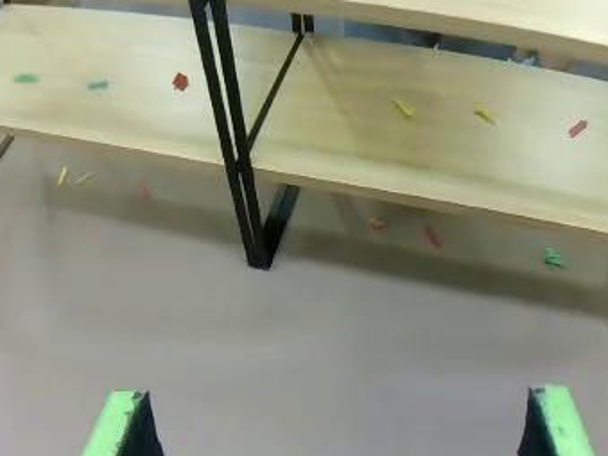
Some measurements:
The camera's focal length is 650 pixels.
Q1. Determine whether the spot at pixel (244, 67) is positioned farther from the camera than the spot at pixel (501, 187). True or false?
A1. True

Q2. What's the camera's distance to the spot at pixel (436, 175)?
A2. ~53.9 centimetres

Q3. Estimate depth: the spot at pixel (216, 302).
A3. ~66.4 centimetres

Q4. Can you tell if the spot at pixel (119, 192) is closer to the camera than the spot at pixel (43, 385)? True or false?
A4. False

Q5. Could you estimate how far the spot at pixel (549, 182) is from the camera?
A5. ~52.7 centimetres

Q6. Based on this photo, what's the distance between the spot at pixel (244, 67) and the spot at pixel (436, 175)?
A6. ~23.1 centimetres

